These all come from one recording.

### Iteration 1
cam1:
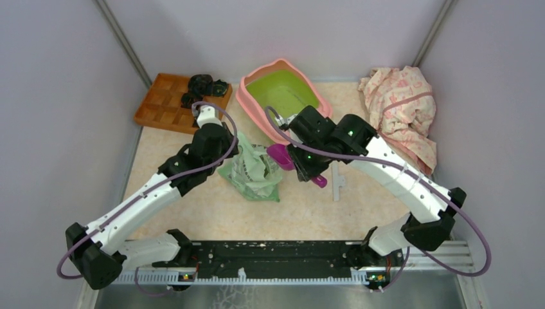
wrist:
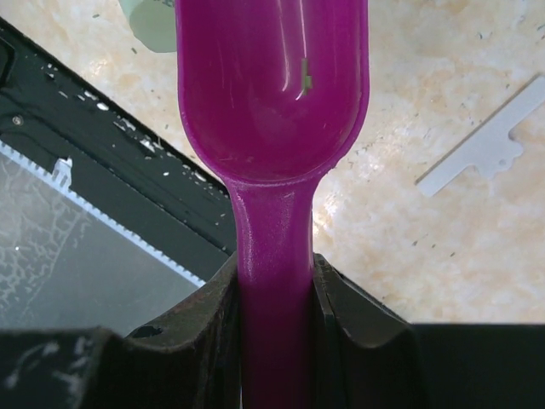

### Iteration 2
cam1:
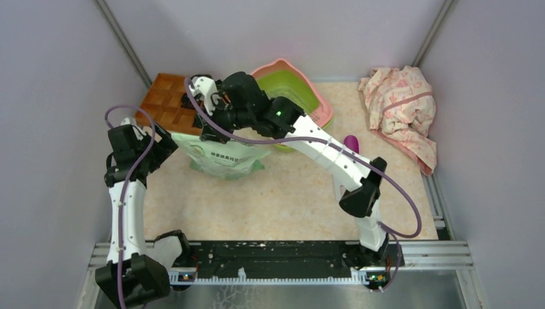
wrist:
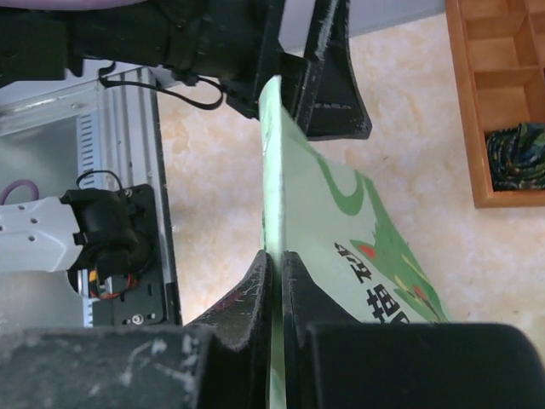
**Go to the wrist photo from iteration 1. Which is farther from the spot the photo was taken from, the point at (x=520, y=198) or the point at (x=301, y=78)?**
The point at (x=520, y=198).

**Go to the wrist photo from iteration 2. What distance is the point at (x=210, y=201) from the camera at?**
About 53.4 cm.

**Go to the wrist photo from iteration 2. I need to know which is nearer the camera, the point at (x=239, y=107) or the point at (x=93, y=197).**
The point at (x=239, y=107).

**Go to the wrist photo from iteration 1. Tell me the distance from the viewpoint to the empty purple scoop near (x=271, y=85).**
About 10.9 cm.

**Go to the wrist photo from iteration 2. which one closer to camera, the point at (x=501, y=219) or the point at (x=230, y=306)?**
The point at (x=230, y=306).

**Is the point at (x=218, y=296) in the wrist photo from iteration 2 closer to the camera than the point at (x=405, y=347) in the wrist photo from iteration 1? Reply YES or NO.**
NO.

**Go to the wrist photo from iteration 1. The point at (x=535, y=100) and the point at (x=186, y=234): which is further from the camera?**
The point at (x=186, y=234).

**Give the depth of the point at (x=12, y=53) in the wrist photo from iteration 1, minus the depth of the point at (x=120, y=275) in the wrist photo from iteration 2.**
-11.2 cm.

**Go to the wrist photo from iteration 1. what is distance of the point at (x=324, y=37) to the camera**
About 10.9 cm.

